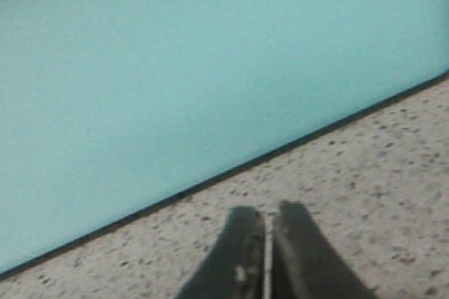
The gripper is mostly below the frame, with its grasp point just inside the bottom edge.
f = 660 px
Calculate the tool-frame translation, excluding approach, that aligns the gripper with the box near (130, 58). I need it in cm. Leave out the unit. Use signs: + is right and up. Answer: -3.4, 2.1
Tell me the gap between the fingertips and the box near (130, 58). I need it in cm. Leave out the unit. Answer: 8.0
